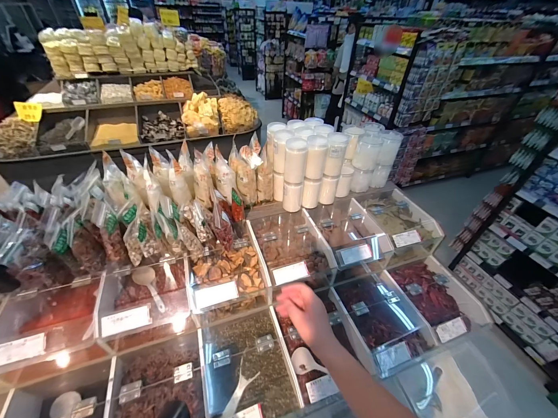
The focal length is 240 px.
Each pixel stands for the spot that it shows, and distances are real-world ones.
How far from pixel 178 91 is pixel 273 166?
207.5 centimetres

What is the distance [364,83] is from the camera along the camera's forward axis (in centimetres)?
236.0

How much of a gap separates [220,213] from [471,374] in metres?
0.976

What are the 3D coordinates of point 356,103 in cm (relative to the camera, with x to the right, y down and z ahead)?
(81.7, -111.5, 252.7)

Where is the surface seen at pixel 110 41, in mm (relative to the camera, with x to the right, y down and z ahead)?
(-1492, -1478, 2113)

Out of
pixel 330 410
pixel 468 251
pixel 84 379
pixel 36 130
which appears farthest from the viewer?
pixel 36 130

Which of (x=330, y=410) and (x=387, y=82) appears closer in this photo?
(x=330, y=410)

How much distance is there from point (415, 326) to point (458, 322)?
4.67 inches

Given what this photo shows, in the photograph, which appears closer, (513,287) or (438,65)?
(513,287)

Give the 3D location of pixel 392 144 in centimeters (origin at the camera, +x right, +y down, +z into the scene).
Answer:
(38.0, -21.6, 80.4)

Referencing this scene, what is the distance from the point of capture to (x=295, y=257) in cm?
70.7

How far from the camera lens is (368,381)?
421mm

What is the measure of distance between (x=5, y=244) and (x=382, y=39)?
2.600m

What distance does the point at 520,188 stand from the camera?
136.0 centimetres

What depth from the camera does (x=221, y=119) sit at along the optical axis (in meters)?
2.333

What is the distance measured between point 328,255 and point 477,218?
1.546 metres

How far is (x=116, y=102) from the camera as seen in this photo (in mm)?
2225

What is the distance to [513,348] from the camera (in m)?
1.646

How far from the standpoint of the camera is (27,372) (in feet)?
1.840

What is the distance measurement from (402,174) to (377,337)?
221.9 centimetres

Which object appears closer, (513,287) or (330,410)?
(330,410)

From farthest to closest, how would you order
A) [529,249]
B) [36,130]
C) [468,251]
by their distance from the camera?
[36,130], [468,251], [529,249]

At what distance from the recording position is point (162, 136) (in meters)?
2.241
